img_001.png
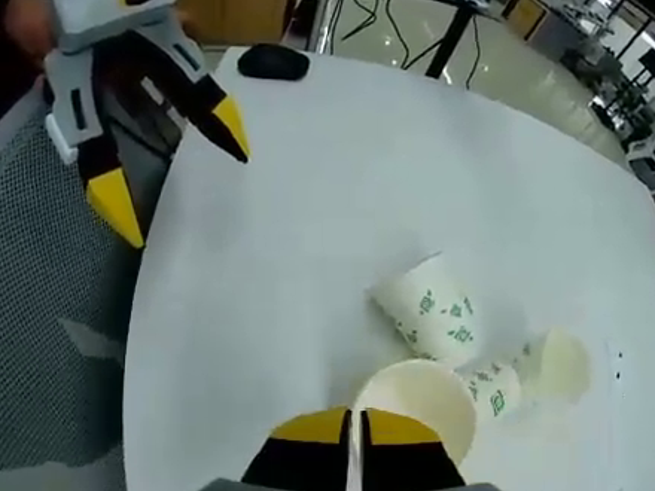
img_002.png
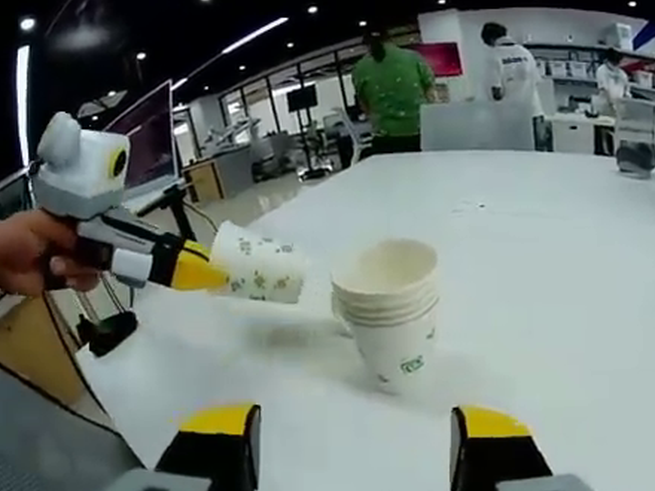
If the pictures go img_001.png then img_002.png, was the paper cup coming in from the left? no
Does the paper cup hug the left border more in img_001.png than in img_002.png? no
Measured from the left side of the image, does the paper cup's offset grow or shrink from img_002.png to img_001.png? grow
